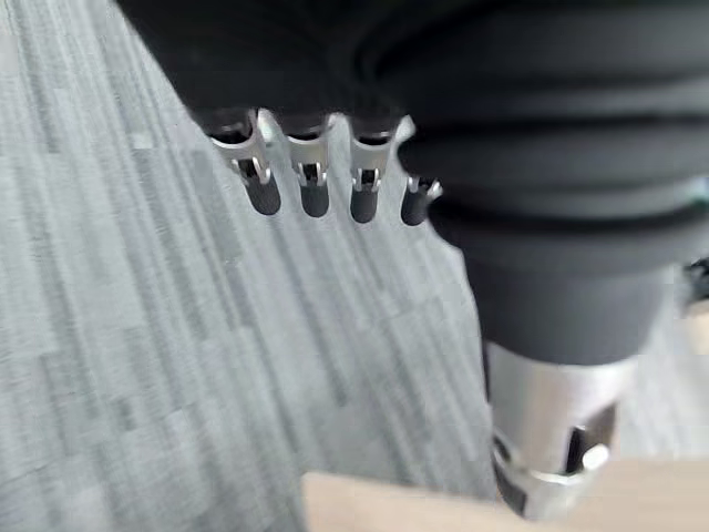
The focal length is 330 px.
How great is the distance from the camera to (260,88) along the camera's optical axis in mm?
56

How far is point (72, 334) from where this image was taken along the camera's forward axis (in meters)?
0.47

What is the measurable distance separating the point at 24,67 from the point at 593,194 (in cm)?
88.2

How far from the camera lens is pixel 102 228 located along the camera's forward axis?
54.3 centimetres

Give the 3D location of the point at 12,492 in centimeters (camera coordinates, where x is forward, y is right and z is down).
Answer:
(38.3, -41.3, 25.5)

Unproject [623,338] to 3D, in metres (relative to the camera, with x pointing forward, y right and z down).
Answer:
(0.048, 0.038, 0.009)

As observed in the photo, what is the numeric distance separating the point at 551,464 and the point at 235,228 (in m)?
0.69

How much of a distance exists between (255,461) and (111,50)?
0.83 meters

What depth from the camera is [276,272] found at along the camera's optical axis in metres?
0.69

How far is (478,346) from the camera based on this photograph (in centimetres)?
95.2

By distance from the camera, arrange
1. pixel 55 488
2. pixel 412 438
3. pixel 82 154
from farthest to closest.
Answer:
pixel 412 438 > pixel 82 154 > pixel 55 488

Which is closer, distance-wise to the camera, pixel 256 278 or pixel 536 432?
pixel 536 432

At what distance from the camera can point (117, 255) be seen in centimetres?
54.1

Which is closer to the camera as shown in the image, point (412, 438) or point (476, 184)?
point (476, 184)

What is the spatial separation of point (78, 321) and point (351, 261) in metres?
0.52

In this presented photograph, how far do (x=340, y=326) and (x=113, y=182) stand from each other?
0.49 meters

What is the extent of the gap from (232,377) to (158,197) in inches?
13.82

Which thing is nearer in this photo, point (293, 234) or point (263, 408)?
point (263, 408)

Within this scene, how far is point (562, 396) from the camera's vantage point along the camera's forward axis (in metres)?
0.06

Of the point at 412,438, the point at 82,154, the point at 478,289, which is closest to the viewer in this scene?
the point at 478,289

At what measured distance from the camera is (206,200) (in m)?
0.66

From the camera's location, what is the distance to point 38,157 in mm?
529

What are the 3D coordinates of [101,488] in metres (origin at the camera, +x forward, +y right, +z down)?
(0.429, -0.337, 0.273)
